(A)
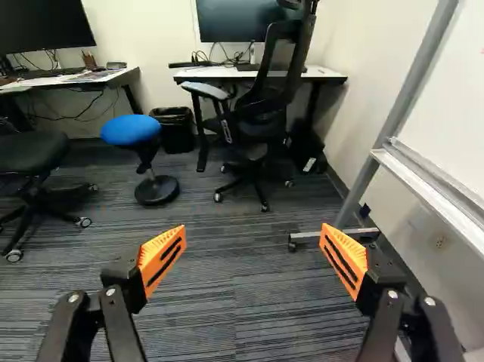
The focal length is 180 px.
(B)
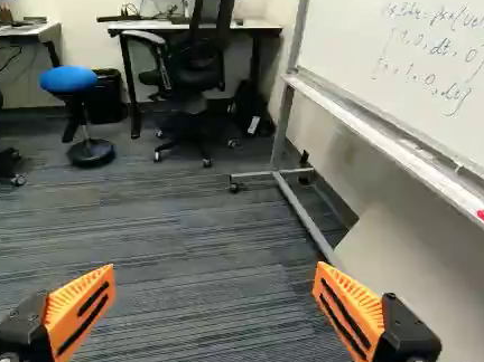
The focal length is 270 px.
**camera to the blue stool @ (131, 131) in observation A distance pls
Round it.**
around 97 centimeters

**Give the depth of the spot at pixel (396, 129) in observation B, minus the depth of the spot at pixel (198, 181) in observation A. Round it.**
-75 centimeters

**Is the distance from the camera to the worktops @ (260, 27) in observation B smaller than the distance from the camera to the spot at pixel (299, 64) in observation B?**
nope

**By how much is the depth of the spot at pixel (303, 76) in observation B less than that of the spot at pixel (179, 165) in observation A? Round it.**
47 centimeters

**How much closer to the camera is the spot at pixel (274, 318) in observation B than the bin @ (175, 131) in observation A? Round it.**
75 centimeters

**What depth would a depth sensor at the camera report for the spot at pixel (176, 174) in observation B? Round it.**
around 179 centimeters

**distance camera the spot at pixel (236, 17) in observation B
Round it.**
around 248 centimeters

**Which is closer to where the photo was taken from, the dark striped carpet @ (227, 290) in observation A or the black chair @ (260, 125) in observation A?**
the dark striped carpet

